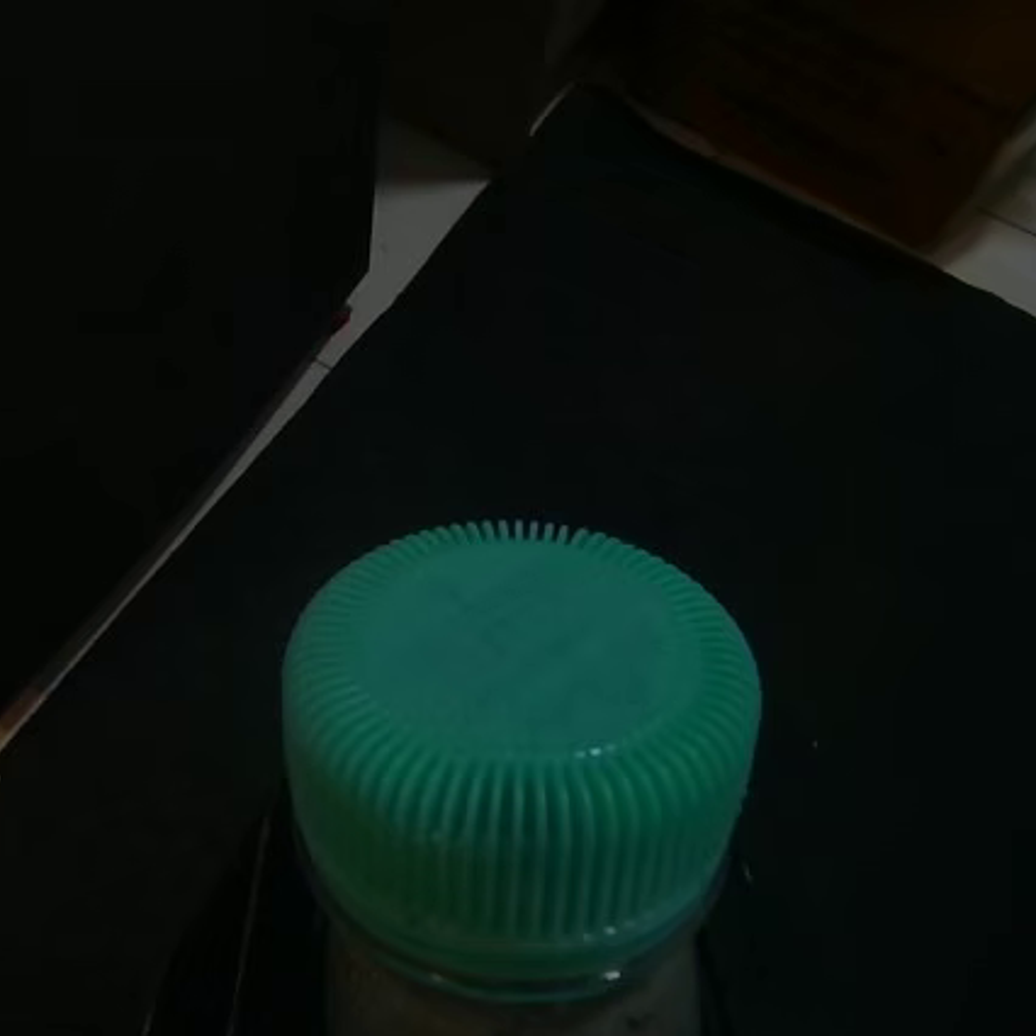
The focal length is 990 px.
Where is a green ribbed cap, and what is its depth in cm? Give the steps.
Pixel: (521, 704)
Edge pixels: (288, 752), (750, 752)
Apparent span = 750 - 288 = 462 px
True span ≈ 3.1 cm
Distance = focal length × true span / apparent span = 990 × 3.1 / 462 = 6.6 cm
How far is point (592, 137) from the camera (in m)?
0.84
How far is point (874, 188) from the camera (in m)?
0.82
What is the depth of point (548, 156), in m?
0.83
